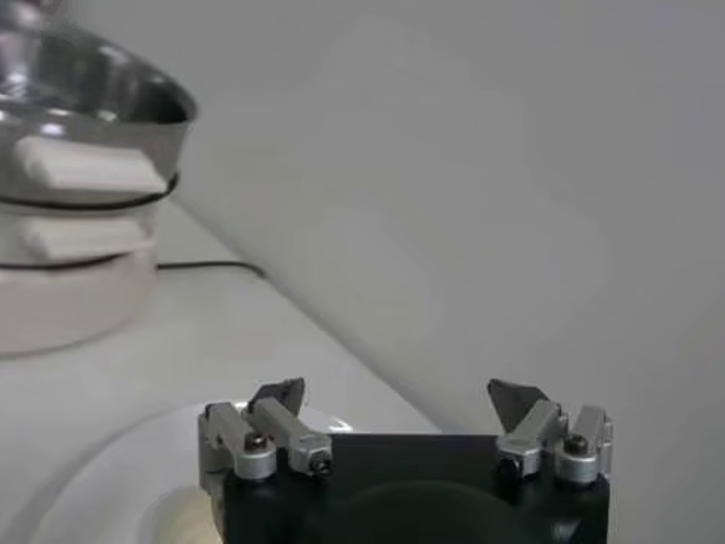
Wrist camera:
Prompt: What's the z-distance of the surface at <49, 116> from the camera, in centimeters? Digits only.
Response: 31.2

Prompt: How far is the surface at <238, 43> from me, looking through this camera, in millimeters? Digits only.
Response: 694

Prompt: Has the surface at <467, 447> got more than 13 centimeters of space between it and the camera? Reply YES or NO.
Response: YES

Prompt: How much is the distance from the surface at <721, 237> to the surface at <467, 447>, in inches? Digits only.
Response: 14.2

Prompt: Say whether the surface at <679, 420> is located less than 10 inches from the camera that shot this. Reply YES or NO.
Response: NO

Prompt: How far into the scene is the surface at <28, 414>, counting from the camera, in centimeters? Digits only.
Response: 36.7

